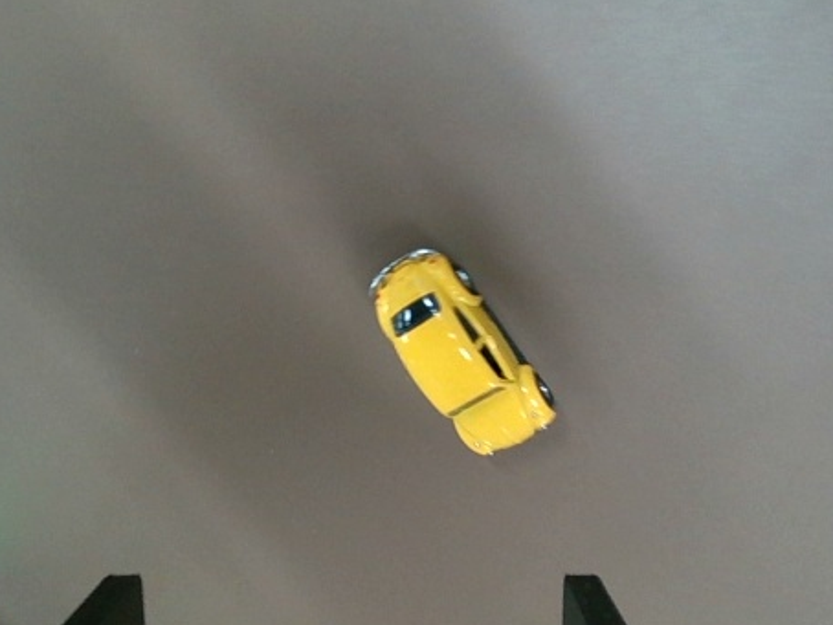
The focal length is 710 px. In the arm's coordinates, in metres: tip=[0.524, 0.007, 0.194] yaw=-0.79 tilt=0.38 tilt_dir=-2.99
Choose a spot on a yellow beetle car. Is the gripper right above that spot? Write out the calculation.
Yellow beetle car: pixel (457, 352)
Going straight down, the gripper lands at: (464, 313)
Error right in the picture ≈ -0.001 m
Error up in the picture ≈ -0.015 m
Picture right, in the arm's axes = (cos(yaw), sin(yaw)) = (cos(-0.79), sin(-0.79)) = (0.704, -0.710)
Picture up, in the arm's axes = (-sin(yaw), cos(yaw)) = (0.710, 0.704)
Move = error right × picture right + error up × picture up = -0.001 × (0.704, -0.710) + (-0.015) × (0.710, 0.704) = (-0.011, -0.010) m
Target = tip + move = (0.524, 0.007) + (-0.011, -0.010) = (0.513, -0.003) m
Distance to move = √((-0.011)² + (-0.010)²) = 0.015 m
Lined up (within 0.02 m)? 0.015 < 0.02, so yes
